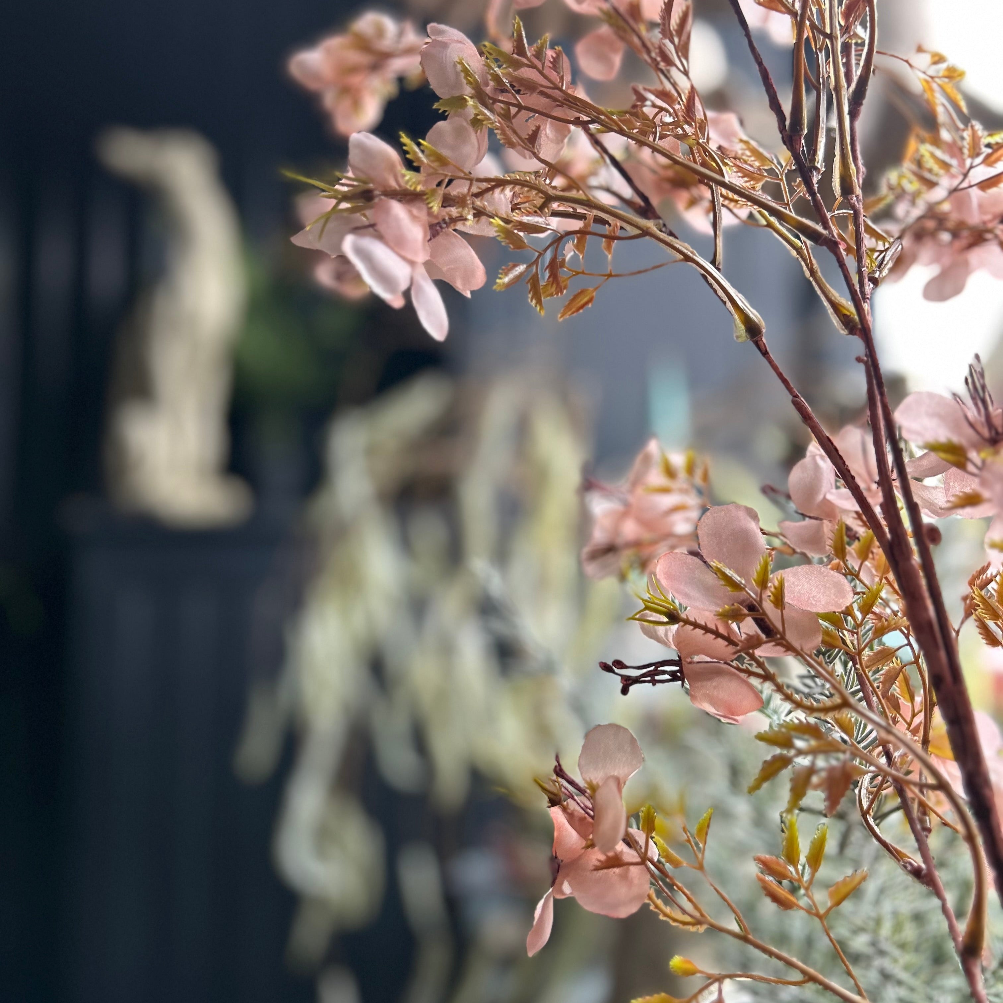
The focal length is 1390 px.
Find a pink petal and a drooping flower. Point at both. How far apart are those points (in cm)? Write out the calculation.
Pink petal: at (608, 883), depth ≈ 41.3 cm
Drooping flower: at (596, 836), depth ≈ 40.4 cm
Offset in the image plane ≈ 1.6 cm
Depth offset = 41.3 − 40.4 = 0.9 cm
Straight-line distance = √(offset in the image plane² + depth offset²) = √(1.6² + 0.9²) = 1.8 cm
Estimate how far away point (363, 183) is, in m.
0.409
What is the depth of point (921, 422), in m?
0.397
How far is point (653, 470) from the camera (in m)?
0.470
